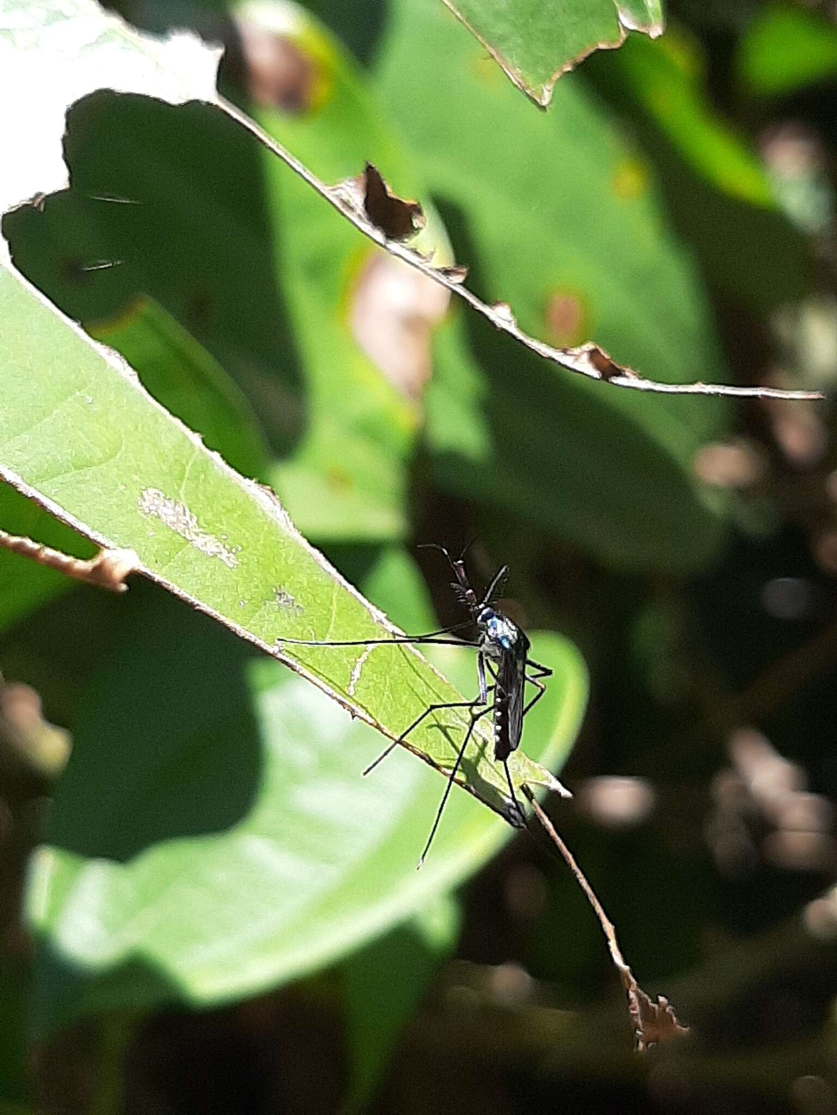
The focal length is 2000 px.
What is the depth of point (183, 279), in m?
0.087
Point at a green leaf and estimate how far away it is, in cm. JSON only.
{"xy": [243, 819], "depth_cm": 7.9}
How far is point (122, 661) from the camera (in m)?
0.083
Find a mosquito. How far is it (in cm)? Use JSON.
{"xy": [490, 666], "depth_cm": 8.1}
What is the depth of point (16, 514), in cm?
6.3
